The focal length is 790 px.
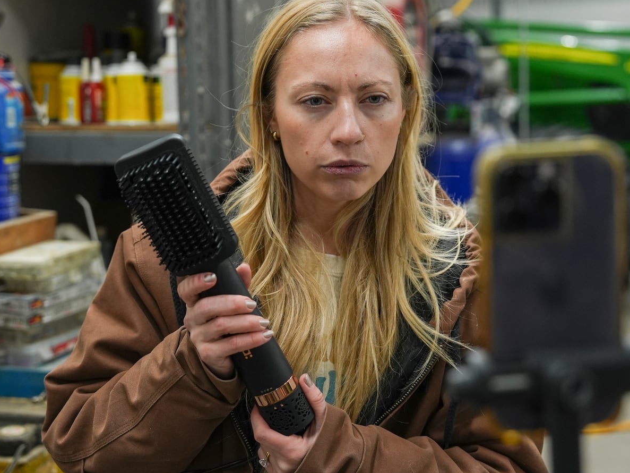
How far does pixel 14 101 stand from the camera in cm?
187

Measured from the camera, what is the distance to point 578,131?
14.7 ft

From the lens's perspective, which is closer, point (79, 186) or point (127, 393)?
point (127, 393)

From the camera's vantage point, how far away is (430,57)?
3.49 m

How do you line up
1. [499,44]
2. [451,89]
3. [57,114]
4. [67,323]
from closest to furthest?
[67,323], [57,114], [451,89], [499,44]

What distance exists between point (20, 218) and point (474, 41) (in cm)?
293

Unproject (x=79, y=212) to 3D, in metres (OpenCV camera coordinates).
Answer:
(-0.74, -0.08, 2.54)

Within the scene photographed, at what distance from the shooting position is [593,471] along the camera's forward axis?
9.05 ft

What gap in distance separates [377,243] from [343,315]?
5.1 inches

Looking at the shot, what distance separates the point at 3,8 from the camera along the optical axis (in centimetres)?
221

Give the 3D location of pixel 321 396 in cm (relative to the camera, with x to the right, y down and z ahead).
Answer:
(1, 21, 102)

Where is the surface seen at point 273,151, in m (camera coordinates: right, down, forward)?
(-0.07, -0.14, 1.27)

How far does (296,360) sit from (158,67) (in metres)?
1.25

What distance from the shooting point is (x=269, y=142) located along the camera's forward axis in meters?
1.27

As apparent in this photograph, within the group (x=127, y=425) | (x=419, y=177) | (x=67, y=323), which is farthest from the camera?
(x=67, y=323)

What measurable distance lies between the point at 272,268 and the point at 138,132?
0.94 meters

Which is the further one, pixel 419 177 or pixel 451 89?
pixel 451 89

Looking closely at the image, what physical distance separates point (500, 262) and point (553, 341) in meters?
0.06

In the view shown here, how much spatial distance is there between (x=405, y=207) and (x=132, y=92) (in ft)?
3.65

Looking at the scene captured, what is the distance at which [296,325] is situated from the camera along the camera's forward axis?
119 cm

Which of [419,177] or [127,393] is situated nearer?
[127,393]

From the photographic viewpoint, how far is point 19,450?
1.55 metres

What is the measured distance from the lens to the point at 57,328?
1857mm
